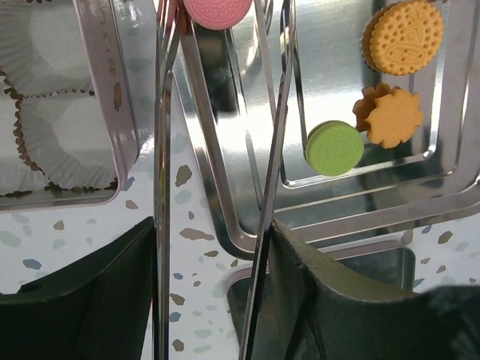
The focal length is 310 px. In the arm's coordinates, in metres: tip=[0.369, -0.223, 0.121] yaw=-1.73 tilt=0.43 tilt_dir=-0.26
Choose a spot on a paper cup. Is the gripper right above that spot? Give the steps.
Paper cup: at (37, 53)
Going straight down, the gripper lands at: (211, 149)
Gap right in the picture ≈ -0.113 m
Gap up in the picture ≈ 0.070 m
Picture right, in the arm's axes = (cos(yaw), sin(yaw)) = (cos(-1.73), sin(-1.73)) = (-0.159, -0.987)
Picture up, in the arm's axes = (-sin(yaw), cos(yaw)) = (0.987, -0.159)
Move = gap right × picture right + gap up × picture up = -0.113 × (-0.159, -0.987) + 0.070 × (0.987, -0.159) = (0.087, 0.100) m
New position = tip + move = (0.369, -0.223) + (0.087, 0.100) = (0.456, -0.123) m
Distance to move = √(0.087² + 0.100²) = 0.133 m
Lined up (within 0.02 m)? 0.133 ≥ 0.02, so no
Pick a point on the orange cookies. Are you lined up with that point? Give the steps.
Orange cookies: at (403, 37)
Going straight down, the gripper lands at: (211, 149)
Gap right in the picture ≈ 0.131 m
Gap up in the picture ≈ 0.083 m
Picture right, in the arm's axes = (cos(yaw), sin(yaw)) = (cos(-1.73), sin(-1.73)) = (-0.159, -0.987)
Picture up, in the arm's axes = (-sin(yaw), cos(yaw)) = (0.987, -0.159)
Move = gap right × picture right + gap up × picture up = 0.131 × (-0.159, -0.987) + 0.083 × (0.987, -0.159) = (0.061, -0.142) m
New position = tip + move = (0.369, -0.223) + (0.061, -0.142) = (0.430, -0.365) m
Distance to move = √(0.061² + (-0.142)²) = 0.155 m
Lined up (within 0.02 m)? 0.155 ≥ 0.02, so no
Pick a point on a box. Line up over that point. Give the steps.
Box: at (97, 81)
Going straight down, the gripper lands at: (211, 149)
Gap right in the picture ≈ -0.061 m
Gap up in the picture ≈ 0.058 m
Picture right, in the arm's axes = (cos(yaw), sin(yaw)) = (cos(-1.73), sin(-1.73)) = (-0.159, -0.987)
Picture up, in the arm's axes = (-sin(yaw), cos(yaw)) = (0.987, -0.159)
Move = gap right × picture right + gap up × picture up = -0.061 × (-0.159, -0.987) + 0.058 × (0.987, -0.159) = (0.067, 0.051) m
New position = tip + move = (0.369, -0.223) + (0.067, 0.051) = (0.436, -0.172) m
Distance to move = √(0.067² + 0.051²) = 0.084 m
Lined up to begin with (within 0.02 m)? 0.084 ≥ 0.02, so no
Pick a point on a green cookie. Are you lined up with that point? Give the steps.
Green cookie: at (335, 147)
Going straight down, the gripper lands at: (211, 149)
Gap right in the picture ≈ 0.097 m
Gap up in the picture ≈ 0.002 m
Picture right, in the arm's axes = (cos(yaw), sin(yaw)) = (cos(-1.73), sin(-1.73)) = (-0.159, -0.987)
Picture up, in the arm's axes = (-sin(yaw), cos(yaw)) = (0.987, -0.159)
Move = gap right × picture right + gap up × picture up = 0.097 × (-0.159, -0.987) + 0.002 × (0.987, -0.159) = (-0.013, -0.096) m
New position = tip + move = (0.369, -0.223) + (-0.013, -0.096) = (0.356, -0.319) m
Distance to move = √((-0.013)² + (-0.096)²) = 0.097 m
Lined up (within 0.02 m)? 0.097 ≥ 0.02, so no
